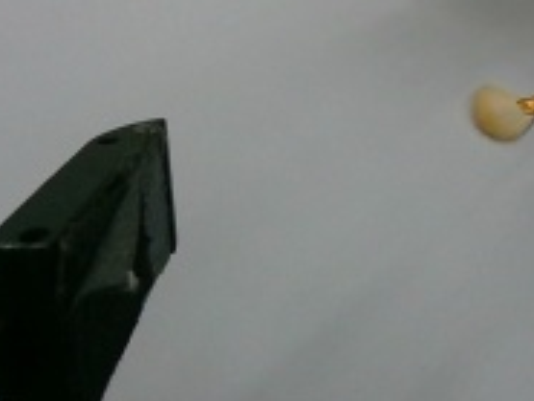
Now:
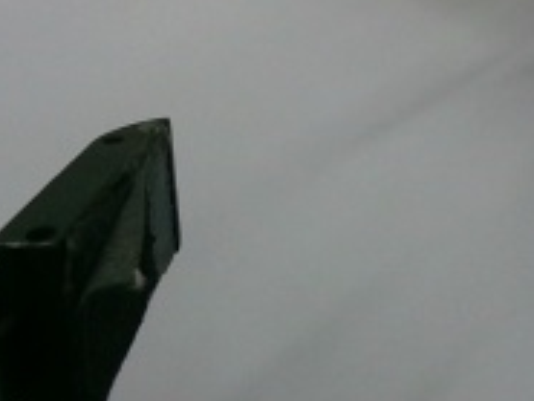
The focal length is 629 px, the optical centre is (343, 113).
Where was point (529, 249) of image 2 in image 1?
[530, 242]
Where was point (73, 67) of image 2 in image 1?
[70, 68]
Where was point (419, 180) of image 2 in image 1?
[419, 174]
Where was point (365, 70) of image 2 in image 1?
[363, 65]
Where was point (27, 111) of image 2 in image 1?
[24, 112]
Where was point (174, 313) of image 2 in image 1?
[173, 311]
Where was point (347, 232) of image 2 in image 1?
[346, 228]
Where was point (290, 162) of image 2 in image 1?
[288, 159]
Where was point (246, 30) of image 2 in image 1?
[243, 27]
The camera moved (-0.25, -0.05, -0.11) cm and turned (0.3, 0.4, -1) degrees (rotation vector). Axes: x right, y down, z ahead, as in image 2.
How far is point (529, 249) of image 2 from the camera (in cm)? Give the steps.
Same point in image 1: (530, 242)
Lens distortion: small
Without the rotation = (530, 242) rotated by (-0.3, -0.4, 1) degrees = (523, 248)
Disparity in x = 523 − 529 = -6 px, too small to triangulate
Estimated depth ≈ 22.9 cm
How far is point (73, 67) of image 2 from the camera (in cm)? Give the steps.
Same point in image 1: (70, 68)
Lens distortion: small
Without the rotation = (70, 68) rotated by (-0.3, -0.4, 1) degrees = (66, 66)
Disparity in x = 66 − 73 = -7 px, too small to triangulate
Estimated depth ≈ 27.3 cm
